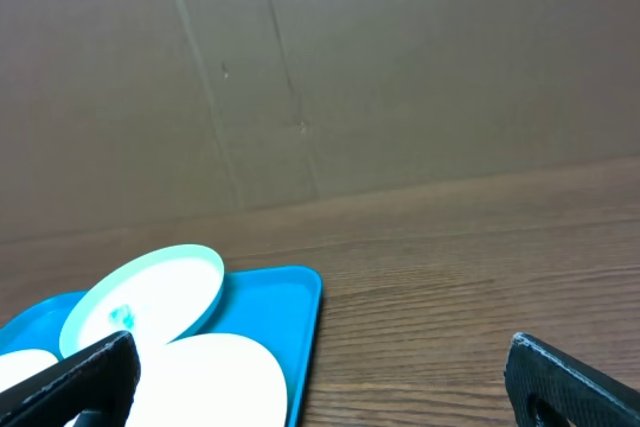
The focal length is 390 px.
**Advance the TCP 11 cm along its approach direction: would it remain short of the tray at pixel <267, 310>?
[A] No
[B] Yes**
[B] Yes

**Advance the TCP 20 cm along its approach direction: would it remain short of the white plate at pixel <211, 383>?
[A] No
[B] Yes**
[A] No

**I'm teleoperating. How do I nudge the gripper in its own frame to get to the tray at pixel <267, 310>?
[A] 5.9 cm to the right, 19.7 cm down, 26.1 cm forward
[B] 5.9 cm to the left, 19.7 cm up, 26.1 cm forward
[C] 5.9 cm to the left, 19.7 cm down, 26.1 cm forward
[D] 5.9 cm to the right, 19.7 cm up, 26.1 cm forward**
[C] 5.9 cm to the left, 19.7 cm down, 26.1 cm forward

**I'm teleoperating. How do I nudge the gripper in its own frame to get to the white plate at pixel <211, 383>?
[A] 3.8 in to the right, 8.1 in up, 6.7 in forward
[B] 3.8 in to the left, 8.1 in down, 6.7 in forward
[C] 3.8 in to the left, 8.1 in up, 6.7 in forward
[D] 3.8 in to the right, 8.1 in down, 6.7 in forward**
[B] 3.8 in to the left, 8.1 in down, 6.7 in forward

